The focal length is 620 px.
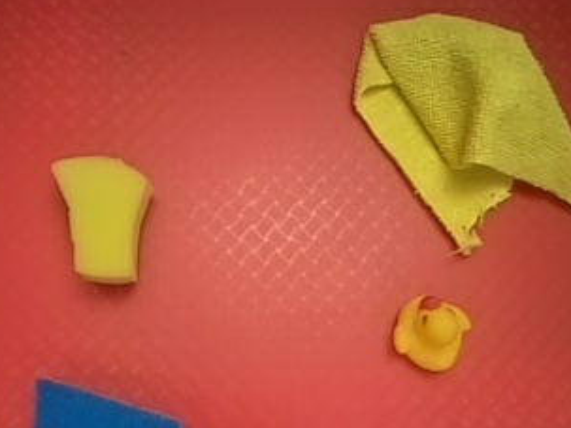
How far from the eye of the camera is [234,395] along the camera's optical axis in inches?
11.25

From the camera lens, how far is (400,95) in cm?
32.5

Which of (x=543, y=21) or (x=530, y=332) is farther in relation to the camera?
(x=543, y=21)

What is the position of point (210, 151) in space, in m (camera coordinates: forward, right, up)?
(0.315, -0.037, 0.031)

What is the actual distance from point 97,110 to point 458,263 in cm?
19.5

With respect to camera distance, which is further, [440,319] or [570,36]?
[570,36]

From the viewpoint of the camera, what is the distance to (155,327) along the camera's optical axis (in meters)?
0.291

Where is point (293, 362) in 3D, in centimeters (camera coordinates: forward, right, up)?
(29.2, 0.4, -7.0)

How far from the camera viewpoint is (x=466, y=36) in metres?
0.302

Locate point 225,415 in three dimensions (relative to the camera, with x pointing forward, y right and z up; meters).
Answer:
(0.283, -0.028, -0.094)

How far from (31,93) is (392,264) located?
20.1 centimetres

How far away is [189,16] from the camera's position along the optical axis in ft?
1.091

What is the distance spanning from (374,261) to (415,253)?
21mm

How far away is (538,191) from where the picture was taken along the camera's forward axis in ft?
1.055

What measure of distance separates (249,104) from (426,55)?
0.290ft

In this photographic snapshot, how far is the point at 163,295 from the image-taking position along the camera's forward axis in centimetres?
29.5

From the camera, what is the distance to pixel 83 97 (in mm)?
317

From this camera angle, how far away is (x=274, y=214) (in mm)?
309

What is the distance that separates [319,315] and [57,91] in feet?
0.569

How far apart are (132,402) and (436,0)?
0.258m
